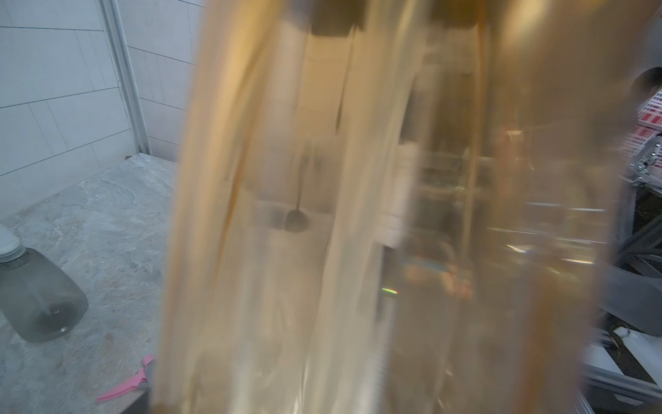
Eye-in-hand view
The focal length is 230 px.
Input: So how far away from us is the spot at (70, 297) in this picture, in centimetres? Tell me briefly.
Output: The range from the camera to the spot at (70, 297) is 40.7 centimetres.
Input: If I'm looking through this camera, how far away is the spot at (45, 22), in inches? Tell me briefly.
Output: The z-distance from the camera to the spot at (45, 22) is 19.6 inches.
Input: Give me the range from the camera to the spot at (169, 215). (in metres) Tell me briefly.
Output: In this image, the depth of the spot at (169, 215) is roughly 0.601 metres.
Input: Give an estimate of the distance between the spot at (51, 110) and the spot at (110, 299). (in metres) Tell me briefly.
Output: The real-world distance between the spot at (51, 110) and the spot at (110, 299) is approximately 0.474 metres.
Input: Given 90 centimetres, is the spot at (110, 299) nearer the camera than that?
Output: Yes
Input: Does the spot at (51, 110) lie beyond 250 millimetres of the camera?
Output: Yes
